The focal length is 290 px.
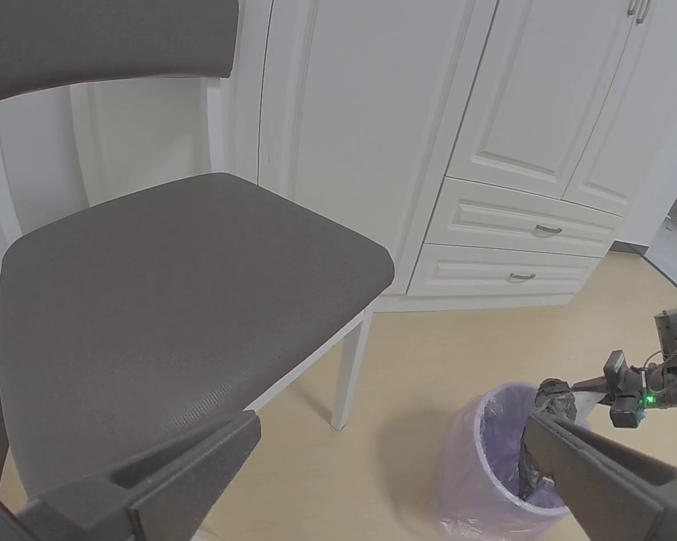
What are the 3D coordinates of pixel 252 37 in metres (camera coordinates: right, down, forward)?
(-0.161, -0.394, 0.422)

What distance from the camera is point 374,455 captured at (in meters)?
0.539

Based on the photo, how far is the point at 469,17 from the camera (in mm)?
409

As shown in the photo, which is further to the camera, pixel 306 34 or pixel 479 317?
pixel 479 317

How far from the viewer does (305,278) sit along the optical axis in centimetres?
27.9

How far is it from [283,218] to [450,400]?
591mm

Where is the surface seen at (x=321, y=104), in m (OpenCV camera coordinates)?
(-0.040, -0.308, 0.507)

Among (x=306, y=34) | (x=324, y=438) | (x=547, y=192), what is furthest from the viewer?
(x=547, y=192)

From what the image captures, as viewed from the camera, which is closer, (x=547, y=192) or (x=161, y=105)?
(x=161, y=105)

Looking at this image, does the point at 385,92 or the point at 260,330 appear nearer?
the point at 260,330

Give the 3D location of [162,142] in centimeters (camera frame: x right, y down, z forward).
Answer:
(-34.3, -24.1, 50.5)

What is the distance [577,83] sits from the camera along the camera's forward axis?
47.8 cm

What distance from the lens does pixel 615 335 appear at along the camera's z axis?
87.9 cm

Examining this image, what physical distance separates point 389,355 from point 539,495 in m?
0.499

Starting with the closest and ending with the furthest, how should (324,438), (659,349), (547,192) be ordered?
(324,438)
(547,192)
(659,349)

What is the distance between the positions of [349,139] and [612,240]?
1.028 meters

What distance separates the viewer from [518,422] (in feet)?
1.346

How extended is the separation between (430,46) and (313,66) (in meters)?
0.221

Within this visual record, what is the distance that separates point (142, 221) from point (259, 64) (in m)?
0.336

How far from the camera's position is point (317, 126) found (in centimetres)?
53.4

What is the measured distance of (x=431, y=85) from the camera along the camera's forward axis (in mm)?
496

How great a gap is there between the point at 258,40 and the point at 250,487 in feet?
2.586

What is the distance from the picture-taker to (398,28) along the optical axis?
0.427 meters
